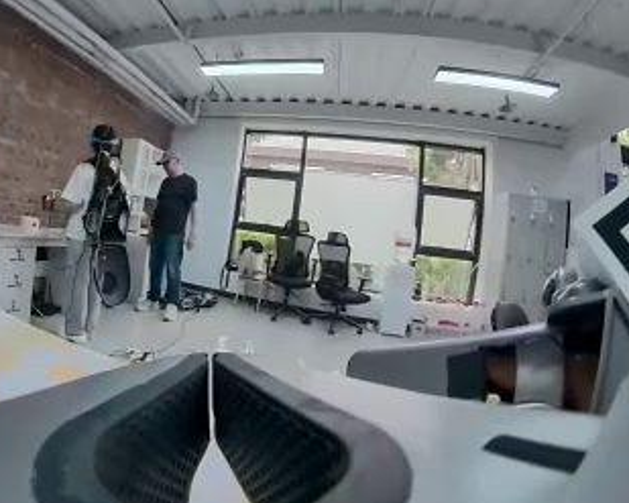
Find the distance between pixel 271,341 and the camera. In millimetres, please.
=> 2921 millimetres
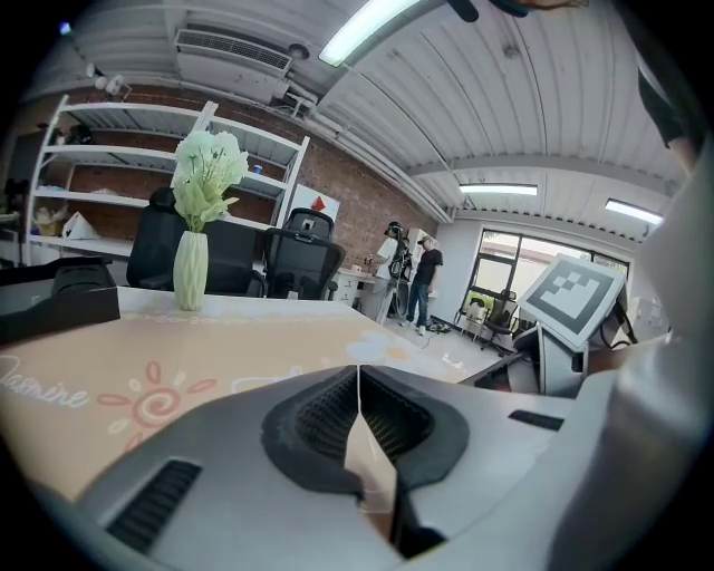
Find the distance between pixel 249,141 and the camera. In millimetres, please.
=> 1214 millimetres
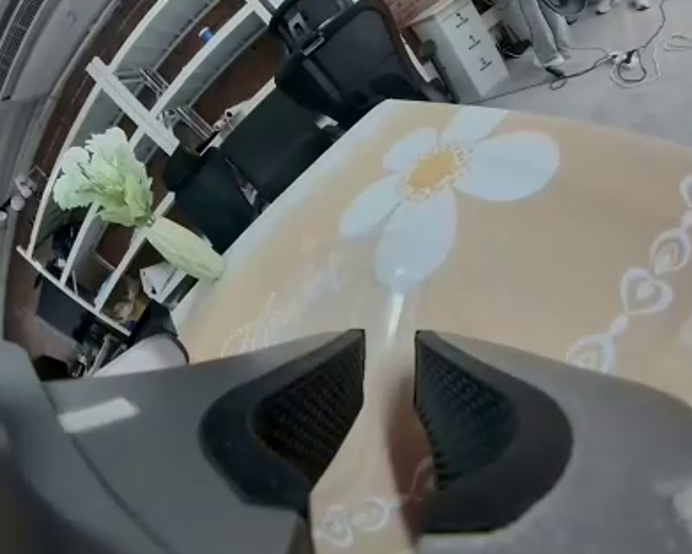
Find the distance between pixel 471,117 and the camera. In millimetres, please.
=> 180 millimetres
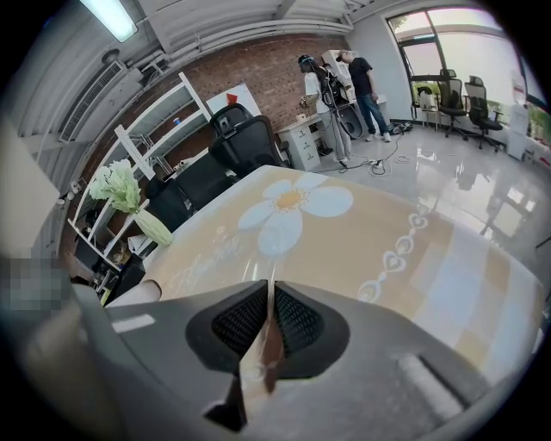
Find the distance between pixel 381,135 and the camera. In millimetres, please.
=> 1783 millimetres
